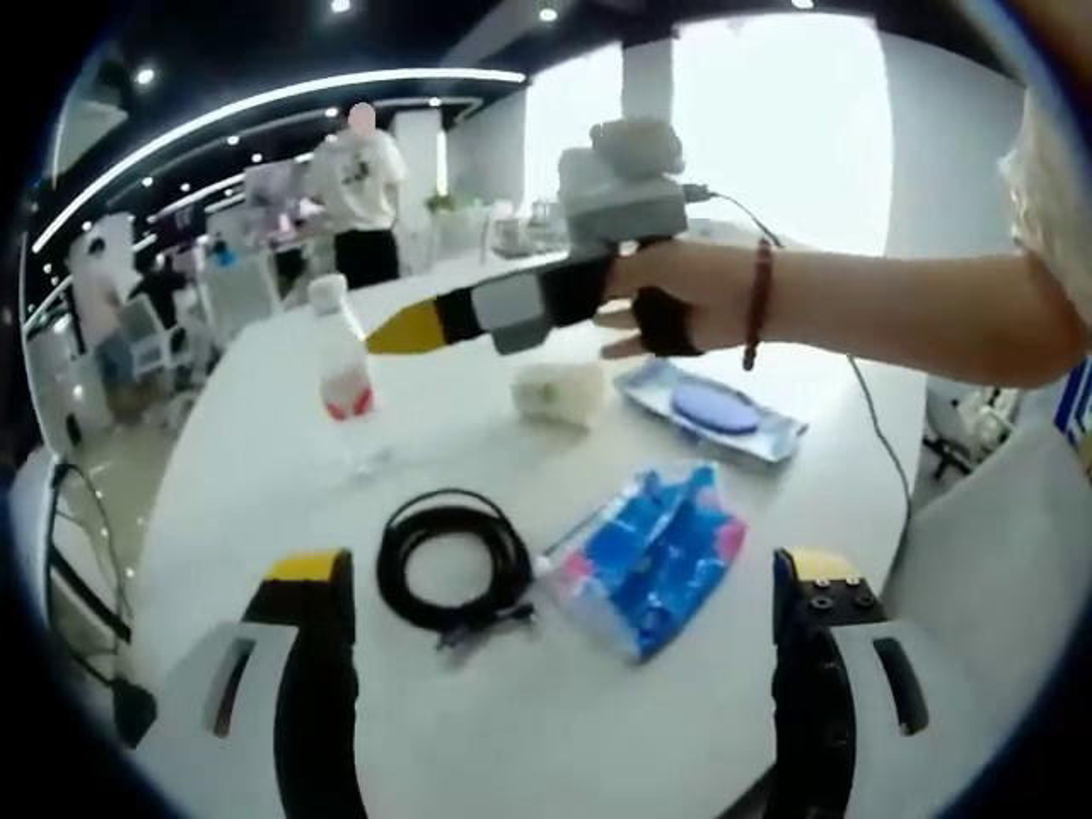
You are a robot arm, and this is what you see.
Edge to edge, how wide is the small pale block at column 560, row 391?
Answer: ~0.057 m
Distance from camera: which is greater, the blue printed packet at column 657, row 555 or the flat tray at column 708, row 410?
Answer: the flat tray
How long is the small pale block at column 560, row 391 physically?
Answer: ~0.088 m
Say the depth of the small pale block at column 560, row 391.
Answer: ~0.326 m
